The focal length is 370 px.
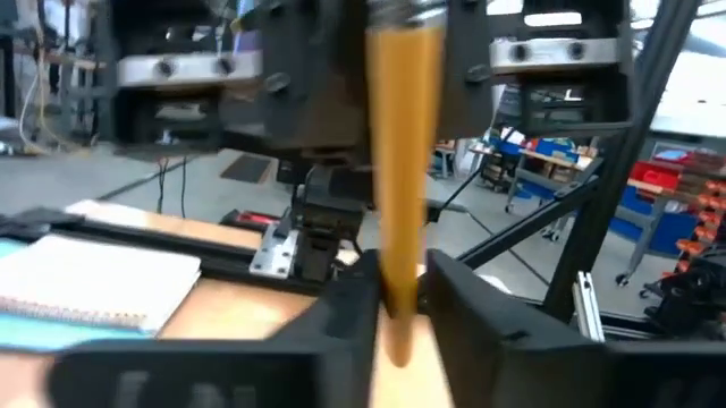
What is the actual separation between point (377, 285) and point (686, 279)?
2.293ft

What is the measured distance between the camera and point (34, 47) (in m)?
3.548

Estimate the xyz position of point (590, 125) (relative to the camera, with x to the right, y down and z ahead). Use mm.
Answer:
(84, -31, 136)

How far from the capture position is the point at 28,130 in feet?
11.725

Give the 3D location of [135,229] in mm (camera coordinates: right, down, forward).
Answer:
(-323, 31, 511)

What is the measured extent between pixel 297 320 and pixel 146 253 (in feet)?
1.523

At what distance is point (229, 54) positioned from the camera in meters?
0.124

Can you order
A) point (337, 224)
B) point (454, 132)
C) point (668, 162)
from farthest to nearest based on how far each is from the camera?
1. point (668, 162)
2. point (337, 224)
3. point (454, 132)

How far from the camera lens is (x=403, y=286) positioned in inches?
3.73

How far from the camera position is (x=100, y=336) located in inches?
12.93

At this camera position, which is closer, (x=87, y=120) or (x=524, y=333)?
(x=524, y=333)

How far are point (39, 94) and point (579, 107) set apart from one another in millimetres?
5057

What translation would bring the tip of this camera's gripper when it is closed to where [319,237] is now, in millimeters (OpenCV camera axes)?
(-72, 21, 381)

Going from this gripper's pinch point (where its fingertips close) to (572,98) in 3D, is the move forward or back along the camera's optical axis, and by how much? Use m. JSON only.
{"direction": "forward", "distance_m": 0.031}

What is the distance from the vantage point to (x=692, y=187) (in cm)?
313.6

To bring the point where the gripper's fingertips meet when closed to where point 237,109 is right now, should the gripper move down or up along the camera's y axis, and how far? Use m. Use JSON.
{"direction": "up", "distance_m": 0.054}

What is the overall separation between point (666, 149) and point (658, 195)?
44.9 centimetres

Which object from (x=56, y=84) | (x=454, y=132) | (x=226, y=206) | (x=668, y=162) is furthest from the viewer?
(x=56, y=84)

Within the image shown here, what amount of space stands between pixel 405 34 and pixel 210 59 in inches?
3.43

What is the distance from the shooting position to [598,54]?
0.438ft

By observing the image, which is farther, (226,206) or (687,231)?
(687,231)

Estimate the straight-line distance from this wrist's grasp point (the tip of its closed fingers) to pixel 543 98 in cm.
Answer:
9.1

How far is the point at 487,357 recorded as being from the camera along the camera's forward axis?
6.3 cm

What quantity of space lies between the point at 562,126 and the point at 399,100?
9.9 centimetres

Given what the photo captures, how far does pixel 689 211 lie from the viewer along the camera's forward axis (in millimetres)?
3253

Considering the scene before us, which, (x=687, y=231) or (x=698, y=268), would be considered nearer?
(x=698, y=268)

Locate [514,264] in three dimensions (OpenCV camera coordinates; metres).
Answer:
(1.381, 0.534, 3.411)
